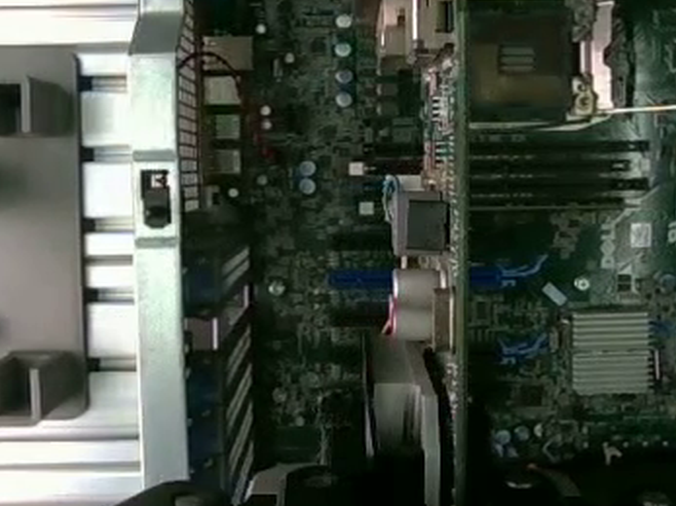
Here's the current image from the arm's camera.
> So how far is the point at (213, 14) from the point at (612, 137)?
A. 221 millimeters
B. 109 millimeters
A
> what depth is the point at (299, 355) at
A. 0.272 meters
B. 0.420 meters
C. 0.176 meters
B
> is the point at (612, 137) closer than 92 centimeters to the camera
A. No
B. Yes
B
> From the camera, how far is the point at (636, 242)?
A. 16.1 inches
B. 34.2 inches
A
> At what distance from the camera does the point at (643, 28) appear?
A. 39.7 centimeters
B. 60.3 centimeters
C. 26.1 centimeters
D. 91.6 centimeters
A
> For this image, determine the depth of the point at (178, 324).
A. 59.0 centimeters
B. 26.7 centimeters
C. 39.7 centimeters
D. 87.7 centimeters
B
